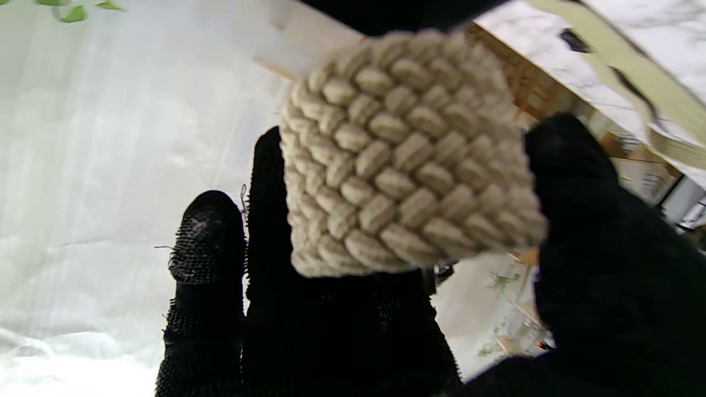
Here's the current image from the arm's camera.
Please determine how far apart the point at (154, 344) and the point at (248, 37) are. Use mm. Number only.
545

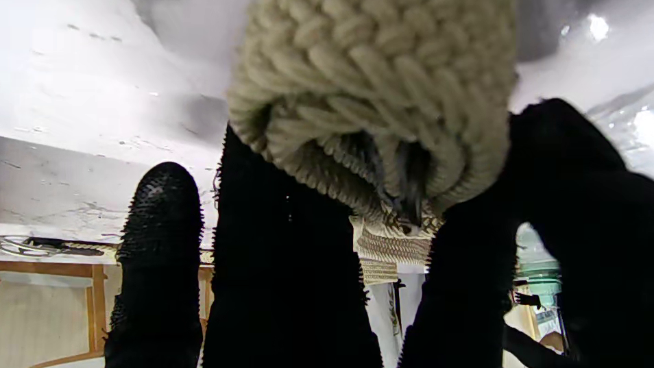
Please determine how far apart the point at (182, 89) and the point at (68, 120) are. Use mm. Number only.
44

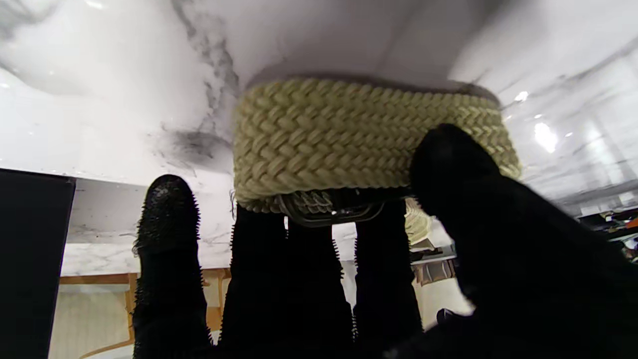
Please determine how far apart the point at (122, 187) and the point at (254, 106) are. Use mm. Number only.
109

